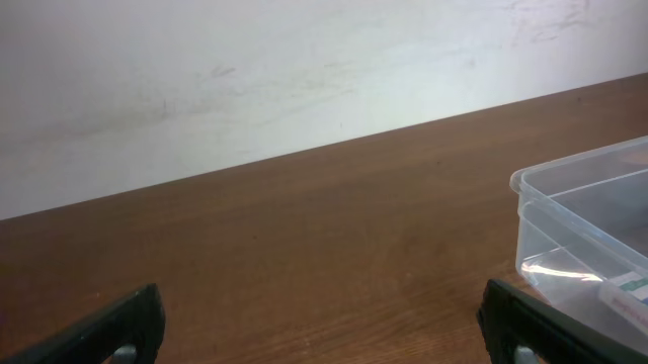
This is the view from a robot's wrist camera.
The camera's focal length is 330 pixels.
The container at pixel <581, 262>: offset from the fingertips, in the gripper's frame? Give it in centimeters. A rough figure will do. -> Move the gripper 18 centimeters to the right, 8 centimeters down and 11 centimeters forward.
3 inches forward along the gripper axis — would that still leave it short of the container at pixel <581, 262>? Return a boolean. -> true
